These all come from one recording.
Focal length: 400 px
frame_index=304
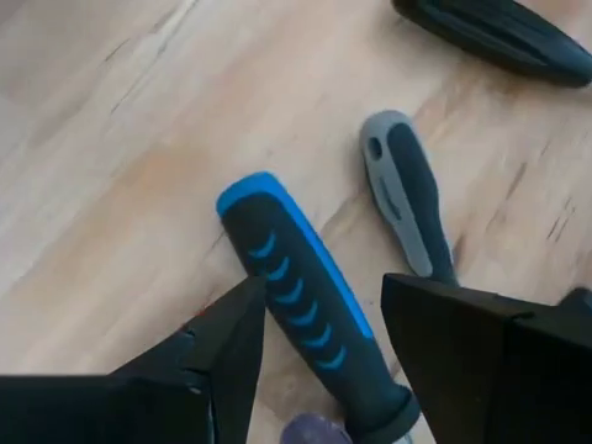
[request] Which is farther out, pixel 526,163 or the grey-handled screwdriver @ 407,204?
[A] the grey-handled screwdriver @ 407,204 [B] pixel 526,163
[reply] B
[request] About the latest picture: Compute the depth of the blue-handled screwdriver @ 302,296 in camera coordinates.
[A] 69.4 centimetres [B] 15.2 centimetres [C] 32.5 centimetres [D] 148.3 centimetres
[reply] B
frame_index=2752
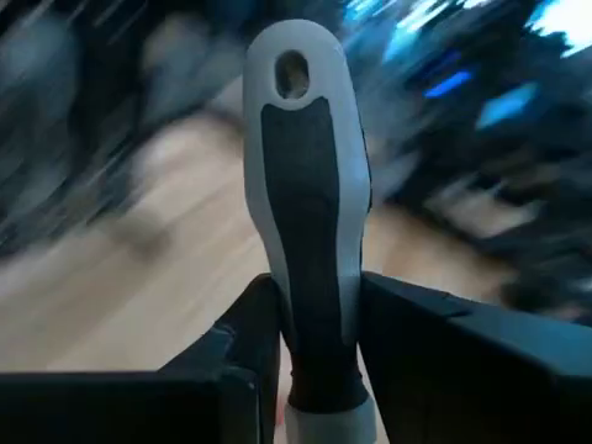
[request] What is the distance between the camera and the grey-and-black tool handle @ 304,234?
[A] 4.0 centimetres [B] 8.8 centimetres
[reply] B
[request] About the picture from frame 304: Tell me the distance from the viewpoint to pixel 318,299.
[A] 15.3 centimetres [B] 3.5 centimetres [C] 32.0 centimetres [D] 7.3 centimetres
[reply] A
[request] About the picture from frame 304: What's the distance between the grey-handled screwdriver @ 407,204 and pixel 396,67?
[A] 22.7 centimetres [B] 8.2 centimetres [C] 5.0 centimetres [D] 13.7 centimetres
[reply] B
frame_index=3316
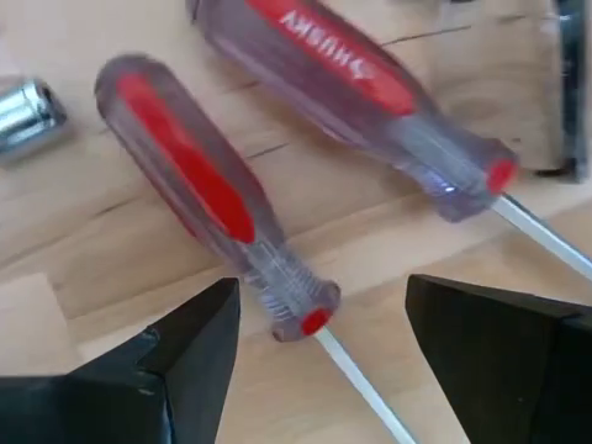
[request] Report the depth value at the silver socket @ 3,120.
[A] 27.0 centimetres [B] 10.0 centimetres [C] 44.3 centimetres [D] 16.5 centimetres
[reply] B
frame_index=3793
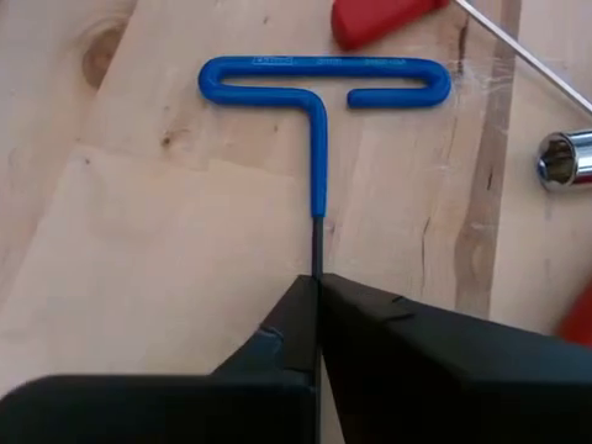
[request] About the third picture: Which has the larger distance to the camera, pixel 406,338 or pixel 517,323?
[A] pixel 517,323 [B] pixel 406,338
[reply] B
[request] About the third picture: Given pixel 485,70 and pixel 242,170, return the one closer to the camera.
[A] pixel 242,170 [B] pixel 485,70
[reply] A
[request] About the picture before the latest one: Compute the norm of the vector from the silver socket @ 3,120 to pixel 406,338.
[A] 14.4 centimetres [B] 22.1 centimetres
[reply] A
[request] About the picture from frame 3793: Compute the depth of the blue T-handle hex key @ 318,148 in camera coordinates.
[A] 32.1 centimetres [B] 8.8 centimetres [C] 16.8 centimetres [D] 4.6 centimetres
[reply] B
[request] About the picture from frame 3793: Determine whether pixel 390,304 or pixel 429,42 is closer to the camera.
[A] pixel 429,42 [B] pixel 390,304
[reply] B
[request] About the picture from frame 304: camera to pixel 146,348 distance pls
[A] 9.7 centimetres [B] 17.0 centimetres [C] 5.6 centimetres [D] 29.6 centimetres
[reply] B
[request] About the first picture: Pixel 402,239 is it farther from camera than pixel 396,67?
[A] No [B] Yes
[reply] A
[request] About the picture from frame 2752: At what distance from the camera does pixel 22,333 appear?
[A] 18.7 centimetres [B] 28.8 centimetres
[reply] B
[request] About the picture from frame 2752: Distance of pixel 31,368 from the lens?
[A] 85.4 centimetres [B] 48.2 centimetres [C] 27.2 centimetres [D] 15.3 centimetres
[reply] C
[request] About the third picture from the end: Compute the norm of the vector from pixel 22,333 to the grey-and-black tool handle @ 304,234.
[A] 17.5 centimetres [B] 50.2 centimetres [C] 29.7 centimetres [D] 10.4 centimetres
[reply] C
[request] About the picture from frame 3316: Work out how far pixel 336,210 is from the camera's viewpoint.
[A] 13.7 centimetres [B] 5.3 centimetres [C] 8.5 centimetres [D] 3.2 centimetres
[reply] A
